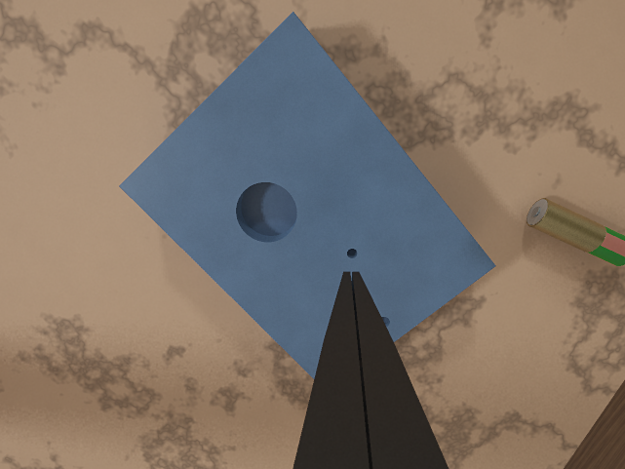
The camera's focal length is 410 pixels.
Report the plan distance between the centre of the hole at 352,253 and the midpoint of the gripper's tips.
0.012 metres
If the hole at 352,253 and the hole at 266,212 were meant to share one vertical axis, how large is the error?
0.056 metres
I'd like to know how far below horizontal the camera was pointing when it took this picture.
75 degrees
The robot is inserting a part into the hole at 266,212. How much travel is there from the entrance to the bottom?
0.015 metres
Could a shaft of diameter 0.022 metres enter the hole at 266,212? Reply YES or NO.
YES
